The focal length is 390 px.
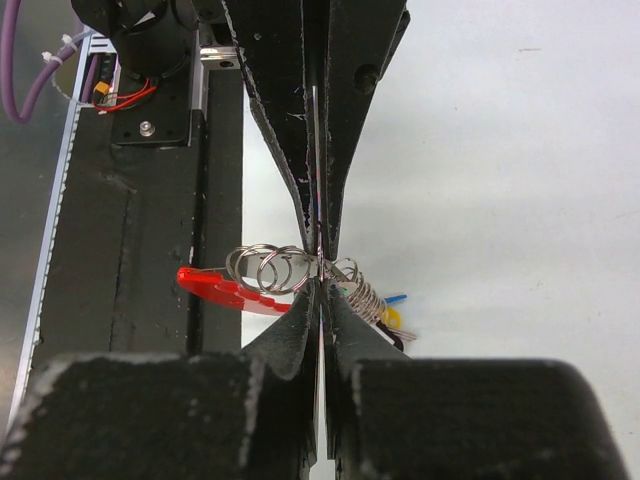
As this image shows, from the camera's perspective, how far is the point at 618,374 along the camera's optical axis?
1.027 feet

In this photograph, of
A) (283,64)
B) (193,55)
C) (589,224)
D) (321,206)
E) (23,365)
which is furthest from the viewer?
(193,55)

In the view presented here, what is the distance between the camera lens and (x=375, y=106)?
39.4 cm

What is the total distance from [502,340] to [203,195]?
0.953ft

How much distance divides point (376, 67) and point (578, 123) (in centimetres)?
37.7

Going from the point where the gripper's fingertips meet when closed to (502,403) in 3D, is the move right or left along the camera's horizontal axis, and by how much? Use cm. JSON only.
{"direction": "right", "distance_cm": 1.6}

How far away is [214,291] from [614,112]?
1.447ft

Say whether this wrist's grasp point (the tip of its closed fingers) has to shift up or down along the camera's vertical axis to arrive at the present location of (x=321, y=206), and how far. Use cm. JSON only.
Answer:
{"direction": "up", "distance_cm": 3.1}

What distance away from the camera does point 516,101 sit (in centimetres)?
40.3

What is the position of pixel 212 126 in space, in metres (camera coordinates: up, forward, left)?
(0.116, 0.389, 0.112)

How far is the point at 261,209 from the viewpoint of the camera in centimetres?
35.4

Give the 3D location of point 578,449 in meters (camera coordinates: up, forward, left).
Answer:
(-0.016, 0.030, -0.019)

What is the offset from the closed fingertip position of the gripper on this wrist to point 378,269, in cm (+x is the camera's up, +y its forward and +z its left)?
(-0.6, 18.8, -4.8)

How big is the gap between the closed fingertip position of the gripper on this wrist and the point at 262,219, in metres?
0.211

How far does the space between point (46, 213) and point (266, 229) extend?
0.639ft

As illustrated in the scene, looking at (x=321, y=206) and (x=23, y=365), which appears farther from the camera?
(x=23, y=365)

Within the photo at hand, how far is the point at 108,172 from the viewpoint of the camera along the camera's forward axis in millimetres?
355

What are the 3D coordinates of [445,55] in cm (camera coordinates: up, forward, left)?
(20.2, 41.9, -13.0)

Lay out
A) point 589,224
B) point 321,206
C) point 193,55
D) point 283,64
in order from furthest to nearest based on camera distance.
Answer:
1. point 193,55
2. point 589,224
3. point 321,206
4. point 283,64

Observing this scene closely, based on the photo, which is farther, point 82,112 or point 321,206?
point 82,112

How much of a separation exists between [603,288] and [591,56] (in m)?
0.267

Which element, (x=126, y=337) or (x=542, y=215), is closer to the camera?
(x=126, y=337)

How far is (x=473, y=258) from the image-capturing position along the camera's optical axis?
34.3cm

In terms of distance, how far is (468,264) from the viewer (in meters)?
0.341

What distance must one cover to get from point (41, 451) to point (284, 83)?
110 mm

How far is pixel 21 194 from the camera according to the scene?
34.7 cm

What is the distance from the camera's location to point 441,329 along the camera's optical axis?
0.322 metres
